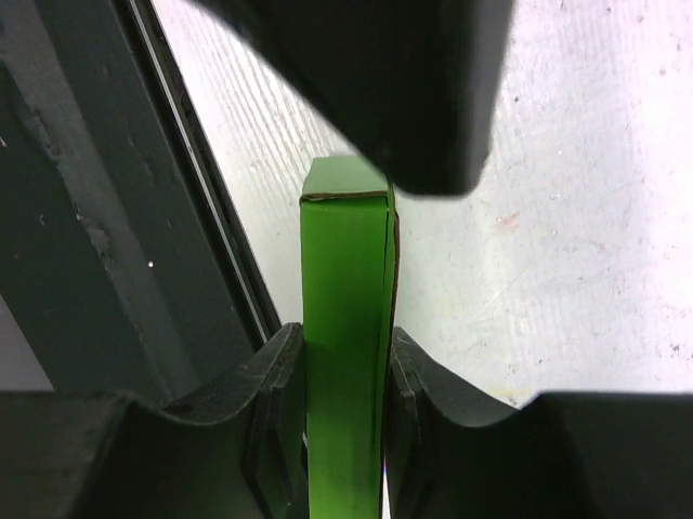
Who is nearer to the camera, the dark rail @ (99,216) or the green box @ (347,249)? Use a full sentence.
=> Between the dark rail @ (99,216) and the green box @ (347,249), the one closer to the camera is the green box.
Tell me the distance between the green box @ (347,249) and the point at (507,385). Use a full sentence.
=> The green box @ (347,249) and the point at (507,385) sit about 16 centimeters from each other.
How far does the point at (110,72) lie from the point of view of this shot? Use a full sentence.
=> The point at (110,72) appears at a camera distance of 20 centimeters.
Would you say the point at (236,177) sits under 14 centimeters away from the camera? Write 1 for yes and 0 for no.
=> 0
